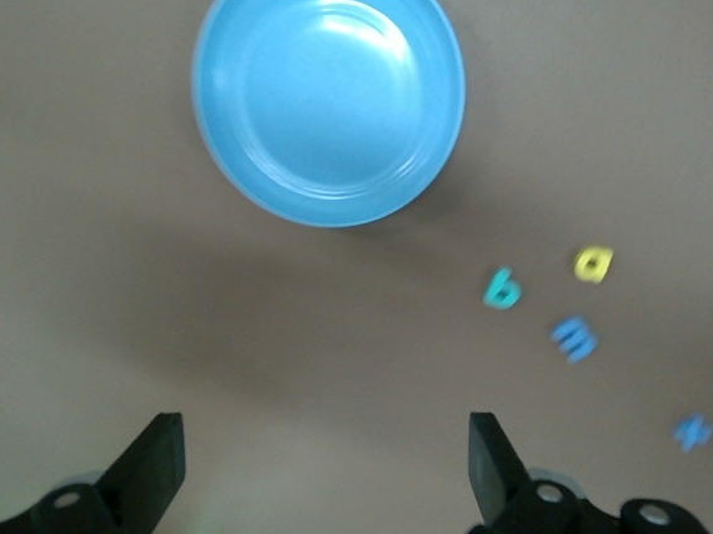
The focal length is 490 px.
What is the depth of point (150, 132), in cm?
39.7
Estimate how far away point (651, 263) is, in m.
0.396
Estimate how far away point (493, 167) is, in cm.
38.2
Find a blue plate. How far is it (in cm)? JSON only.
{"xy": [331, 79], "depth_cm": 36.5}
